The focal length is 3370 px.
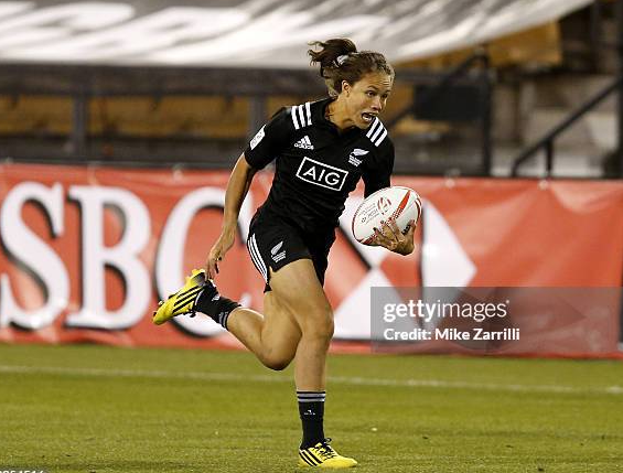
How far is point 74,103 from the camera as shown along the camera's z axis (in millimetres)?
36873

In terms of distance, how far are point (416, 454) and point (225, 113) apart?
75.7ft

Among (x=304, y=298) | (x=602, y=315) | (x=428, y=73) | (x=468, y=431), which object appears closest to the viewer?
(x=304, y=298)

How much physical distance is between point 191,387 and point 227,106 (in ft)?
48.9

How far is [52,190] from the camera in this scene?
32.1 meters

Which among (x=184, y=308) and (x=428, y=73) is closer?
(x=184, y=308)

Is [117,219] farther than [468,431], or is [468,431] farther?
[117,219]

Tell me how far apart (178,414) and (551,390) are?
5.13 metres

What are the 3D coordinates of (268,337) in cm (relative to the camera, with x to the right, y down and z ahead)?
(-21, 51, 1681)

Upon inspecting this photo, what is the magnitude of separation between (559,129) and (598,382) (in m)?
7.87

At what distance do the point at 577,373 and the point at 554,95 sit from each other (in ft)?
53.6

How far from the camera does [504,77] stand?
44906 millimetres

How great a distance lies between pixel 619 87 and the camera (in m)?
35.7

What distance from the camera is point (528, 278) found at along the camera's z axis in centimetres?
3075

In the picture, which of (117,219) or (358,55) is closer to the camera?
(358,55)

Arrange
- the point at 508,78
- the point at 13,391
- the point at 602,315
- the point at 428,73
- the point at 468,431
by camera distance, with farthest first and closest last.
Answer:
1. the point at 508,78
2. the point at 428,73
3. the point at 602,315
4. the point at 13,391
5. the point at 468,431

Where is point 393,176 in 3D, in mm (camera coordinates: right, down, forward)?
(766, -559, 31578)

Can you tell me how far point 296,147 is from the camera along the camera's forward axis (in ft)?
54.3

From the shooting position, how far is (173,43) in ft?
125

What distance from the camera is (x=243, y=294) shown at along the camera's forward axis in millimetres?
31641

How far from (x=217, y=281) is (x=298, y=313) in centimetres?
1537

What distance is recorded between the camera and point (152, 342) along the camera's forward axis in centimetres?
3180

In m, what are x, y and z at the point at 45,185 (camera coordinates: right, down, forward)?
(-2.54, -0.48, 32.15)
